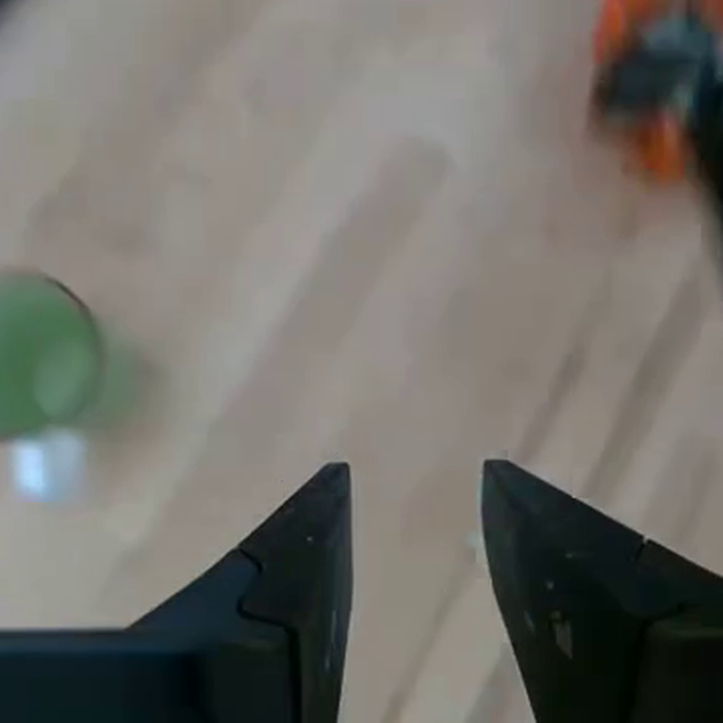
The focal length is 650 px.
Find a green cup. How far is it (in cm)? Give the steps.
Pixel: (19, 348)
Edges: (17, 272), (17, 438)
Size in the image = 438 − 272 = 166 px
Actual size ≈ 8.6 cm
Distance = focal length × actual size / size in the image = 650 × 8.6 / 166 = 33.7 cm
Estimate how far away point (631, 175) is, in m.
0.487
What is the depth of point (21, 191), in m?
0.455
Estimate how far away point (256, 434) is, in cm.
43.3
